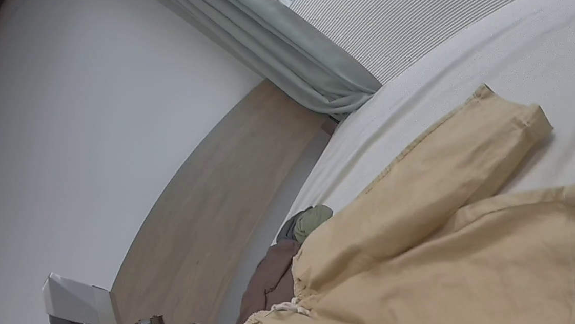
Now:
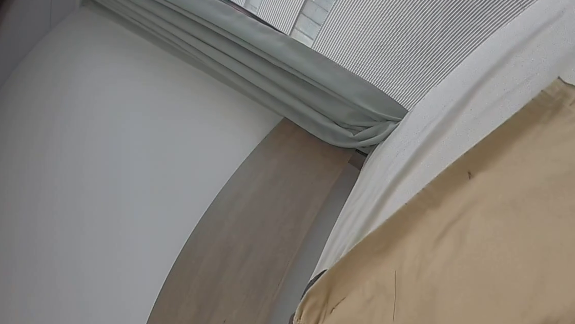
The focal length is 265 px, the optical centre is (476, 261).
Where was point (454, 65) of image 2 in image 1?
[429, 49]
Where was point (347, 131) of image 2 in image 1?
[323, 97]
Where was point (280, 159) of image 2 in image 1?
[258, 117]
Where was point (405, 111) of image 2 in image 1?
[379, 85]
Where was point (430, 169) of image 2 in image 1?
[398, 134]
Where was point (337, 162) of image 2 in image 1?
[311, 125]
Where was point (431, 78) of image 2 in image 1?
[407, 58]
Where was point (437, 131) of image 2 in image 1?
[407, 106]
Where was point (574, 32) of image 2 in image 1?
[516, 44]
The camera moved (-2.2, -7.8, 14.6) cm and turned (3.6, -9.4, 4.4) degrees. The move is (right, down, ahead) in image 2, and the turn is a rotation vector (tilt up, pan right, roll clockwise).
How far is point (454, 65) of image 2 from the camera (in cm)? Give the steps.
In image 1: (429, 49)
Lens distortion: too large to triangulate
Depth ≈ 96.3 cm
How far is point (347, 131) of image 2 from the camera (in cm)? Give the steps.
In image 1: (323, 97)
Lens distortion: too large to triangulate
Depth ≈ 106.8 cm
